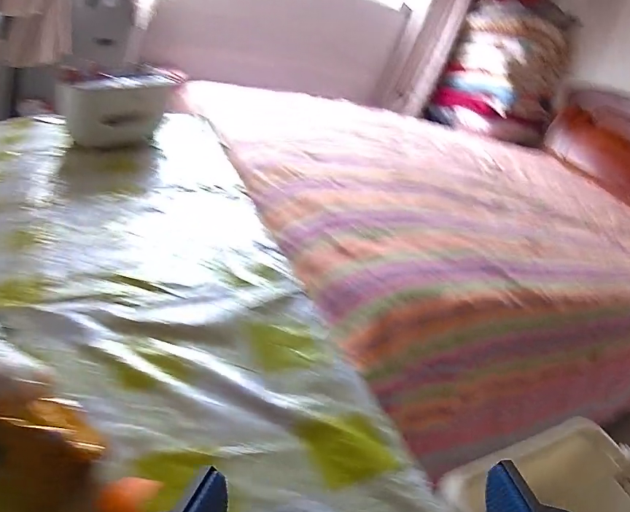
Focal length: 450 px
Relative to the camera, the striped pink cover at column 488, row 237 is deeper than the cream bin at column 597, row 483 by 38.6cm.
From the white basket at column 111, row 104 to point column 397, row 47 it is 270.6cm.
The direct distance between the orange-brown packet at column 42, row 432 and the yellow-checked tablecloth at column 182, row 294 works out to 21.5cm.
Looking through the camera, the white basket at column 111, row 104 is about 66.7cm away.
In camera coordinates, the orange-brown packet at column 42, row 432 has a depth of 18.4cm.
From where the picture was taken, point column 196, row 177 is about 65.8cm away.
